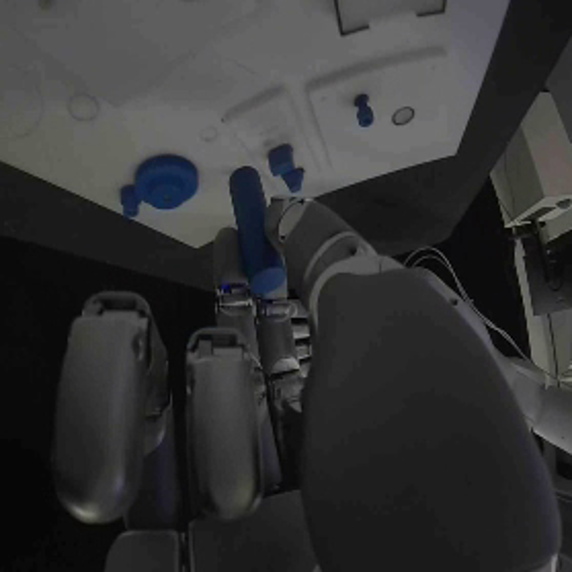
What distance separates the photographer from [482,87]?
200mm

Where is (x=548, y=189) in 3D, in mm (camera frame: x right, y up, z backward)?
(1343, 462, -999)

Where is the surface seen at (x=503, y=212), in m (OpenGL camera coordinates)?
(1.283, 0.399, -1.313)

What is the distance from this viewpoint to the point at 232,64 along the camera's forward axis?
0.168 metres

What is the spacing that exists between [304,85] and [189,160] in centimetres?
11.7

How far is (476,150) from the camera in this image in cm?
30.0

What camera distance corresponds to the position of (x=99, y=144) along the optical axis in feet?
0.621

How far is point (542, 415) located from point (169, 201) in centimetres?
65.0

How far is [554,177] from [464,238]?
0.623 meters

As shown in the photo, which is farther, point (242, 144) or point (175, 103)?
point (242, 144)

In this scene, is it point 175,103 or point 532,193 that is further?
point 532,193

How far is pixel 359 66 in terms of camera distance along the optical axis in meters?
0.183

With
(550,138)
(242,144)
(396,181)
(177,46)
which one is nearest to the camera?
(177,46)

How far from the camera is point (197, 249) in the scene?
16.50 inches

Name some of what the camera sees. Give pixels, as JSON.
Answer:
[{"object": "blue peg", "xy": [255, 234]}]

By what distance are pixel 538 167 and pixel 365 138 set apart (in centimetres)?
148.1

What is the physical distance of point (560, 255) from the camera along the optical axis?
3.658 feet

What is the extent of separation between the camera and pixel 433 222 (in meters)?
0.529
